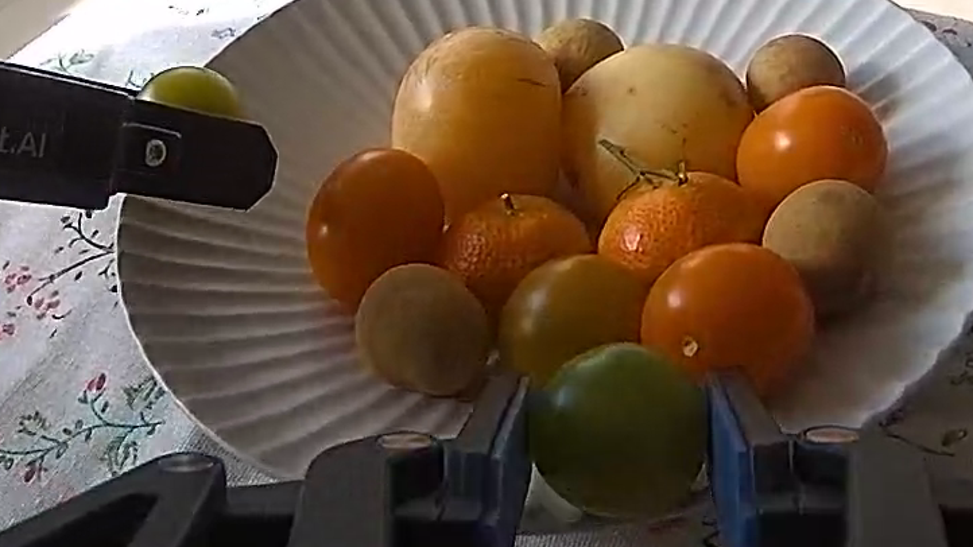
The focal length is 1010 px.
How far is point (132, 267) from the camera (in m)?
0.20
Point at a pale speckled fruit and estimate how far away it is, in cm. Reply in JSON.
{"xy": [418, 321], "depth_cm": 18.6}
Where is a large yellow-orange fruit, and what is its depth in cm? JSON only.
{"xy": [477, 108], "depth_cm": 22.6}
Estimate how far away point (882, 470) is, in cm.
8.8
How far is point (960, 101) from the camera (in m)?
0.23
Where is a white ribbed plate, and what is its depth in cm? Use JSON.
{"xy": [231, 321], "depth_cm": 20.1}
